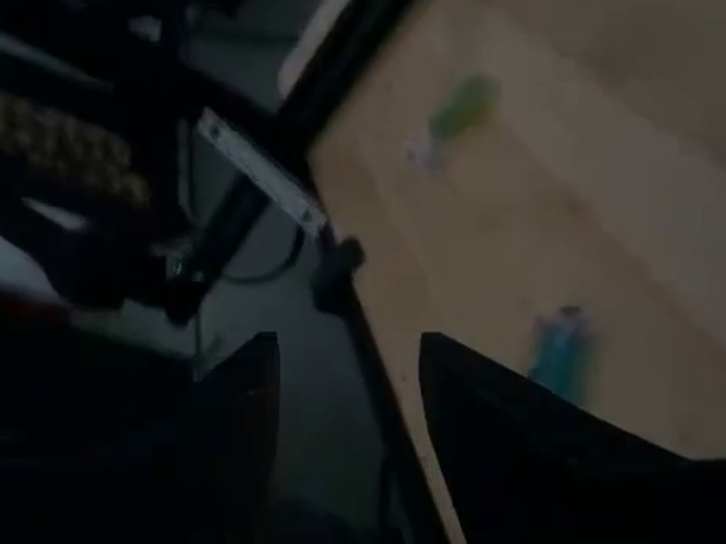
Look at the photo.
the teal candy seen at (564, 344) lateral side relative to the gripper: right
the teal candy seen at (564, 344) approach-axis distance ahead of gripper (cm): 10.4
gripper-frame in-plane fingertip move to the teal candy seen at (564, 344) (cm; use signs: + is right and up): [10.5, -5.8]
